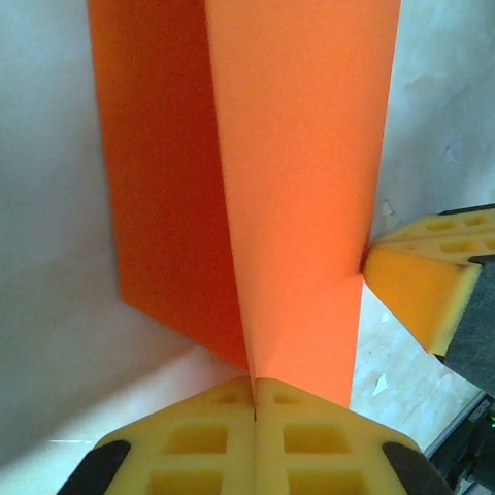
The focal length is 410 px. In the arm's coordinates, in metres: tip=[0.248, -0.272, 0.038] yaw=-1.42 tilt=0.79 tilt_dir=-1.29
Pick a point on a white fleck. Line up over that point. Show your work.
White fleck: pixel (381, 386)
Going straight down, the gripper lands at: (193, 355)
Error right in the image ≈ 0.111 m
Error up in the image ≈ -0.073 m
Image right, in the arm's axes = (cos(yaw), sin(yaw)) = (cos(-1.42), sin(-1.42)) = (0.150, -0.989)
Image up, in the arm's axes = (-sin(yaw), cos(yaw)) = (0.989, 0.150)
Move = error right × image right + error up × image up = 0.111 × (0.150, -0.989) + (-0.073) × (0.989, 0.150) = (-0.056, -0.121) m
Goal = tip + move = (0.248, -0.272) + (-0.056, -0.121) = (0.192, -0.393) m
Length of the move = √((-0.056)² + (-0.121)²) = 0.133 m
Lined up before the move (within 0.02 m)? 0.133 ≥ 0.02, so no
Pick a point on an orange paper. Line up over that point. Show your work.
Orange paper: pixel (298, 83)
Going straight down, the gripper lands at: (193, 355)
Error right in the image ≈ 0.026 m
Error up in the image ≈ 0.068 m
Image right, in the arm's axes = (cos(yaw), sin(yaw)) = (cos(-1.42), sin(-1.42)) = (0.150, -0.989)
Image up, in the arm's axes = (-sin(yaw), cos(yaw)) = (0.989, 0.150)
Move = error right × image right + error up × image up = 0.026 × (0.150, -0.989) + 0.068 × (0.989, 0.150) = (0.071, -0.016) m
Goal = tip + move = (0.248, -0.272) + (0.071, -0.016) = (0.319, -0.288) m
Length of the move = √(0.071² + (-0.016)²) = 0.073 m
Lined up before the move (within 0.02 m)? 0.073 ≥ 0.02, so no
